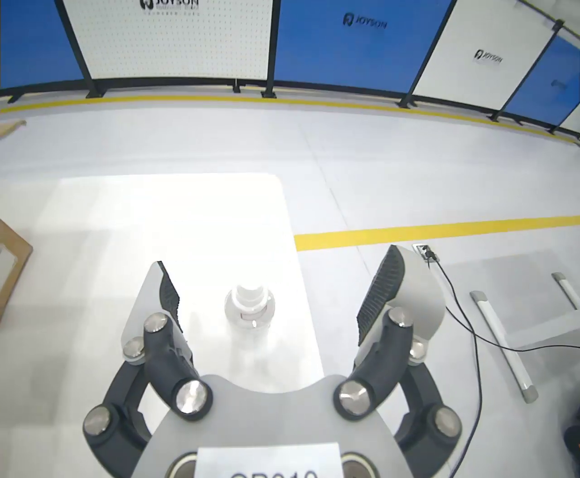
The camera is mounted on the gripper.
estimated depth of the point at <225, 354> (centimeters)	22.7
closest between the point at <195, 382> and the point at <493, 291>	point at <195, 382>
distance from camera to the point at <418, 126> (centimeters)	194.2
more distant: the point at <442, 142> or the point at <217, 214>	point at <442, 142>
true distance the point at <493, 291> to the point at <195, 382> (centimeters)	144.4
